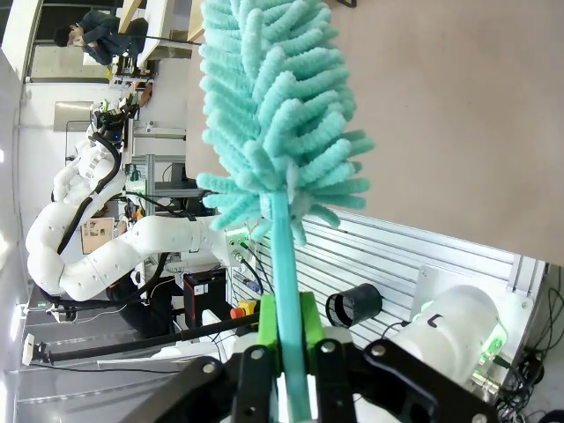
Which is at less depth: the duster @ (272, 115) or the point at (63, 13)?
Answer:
duster @ (272, 115)
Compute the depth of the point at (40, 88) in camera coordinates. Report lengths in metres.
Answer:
4.251
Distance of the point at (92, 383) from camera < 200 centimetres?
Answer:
nope
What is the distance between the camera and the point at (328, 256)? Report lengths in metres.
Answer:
0.791
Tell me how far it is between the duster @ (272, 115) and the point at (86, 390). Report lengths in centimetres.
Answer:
411.9
